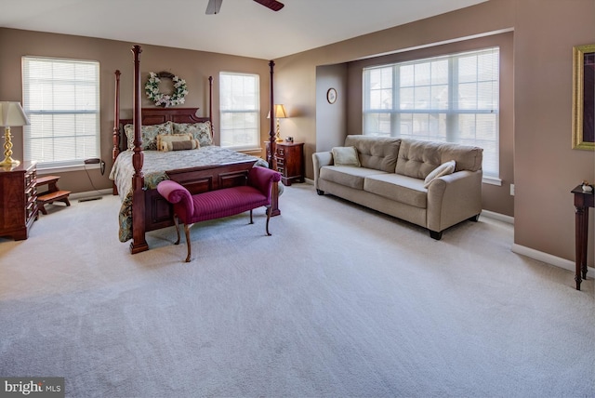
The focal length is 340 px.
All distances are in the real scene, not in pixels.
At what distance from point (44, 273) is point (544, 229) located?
179 inches

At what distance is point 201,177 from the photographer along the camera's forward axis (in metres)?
4.04

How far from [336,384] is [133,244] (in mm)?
2644

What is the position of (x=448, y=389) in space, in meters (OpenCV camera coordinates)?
(0.76, 0.95, 1.73)

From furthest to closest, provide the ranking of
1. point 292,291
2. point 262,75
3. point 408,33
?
1. point 262,75
2. point 408,33
3. point 292,291

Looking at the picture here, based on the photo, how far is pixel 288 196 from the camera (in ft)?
19.2

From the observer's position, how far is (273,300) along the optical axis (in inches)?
103

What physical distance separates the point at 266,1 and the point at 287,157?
121 inches

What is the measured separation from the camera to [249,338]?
2.17 meters

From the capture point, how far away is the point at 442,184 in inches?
149

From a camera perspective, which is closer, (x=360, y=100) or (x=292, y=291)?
(x=292, y=291)

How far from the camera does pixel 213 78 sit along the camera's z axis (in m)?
6.85

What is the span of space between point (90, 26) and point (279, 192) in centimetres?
385

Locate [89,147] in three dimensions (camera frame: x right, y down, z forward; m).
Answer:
(-3.47, -0.86, 5.77)

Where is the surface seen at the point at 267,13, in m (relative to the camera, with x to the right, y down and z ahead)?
(-0.46, -2.82, 5.24)

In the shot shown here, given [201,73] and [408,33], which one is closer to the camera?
[408,33]

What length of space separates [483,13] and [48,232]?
564 centimetres

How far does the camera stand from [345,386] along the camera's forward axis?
5.78ft

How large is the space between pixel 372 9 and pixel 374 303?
381 centimetres

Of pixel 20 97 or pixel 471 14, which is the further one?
pixel 20 97

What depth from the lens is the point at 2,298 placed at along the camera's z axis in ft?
8.69

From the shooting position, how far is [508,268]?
3111 millimetres

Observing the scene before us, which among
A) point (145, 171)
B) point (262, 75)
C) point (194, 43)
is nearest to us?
point (145, 171)
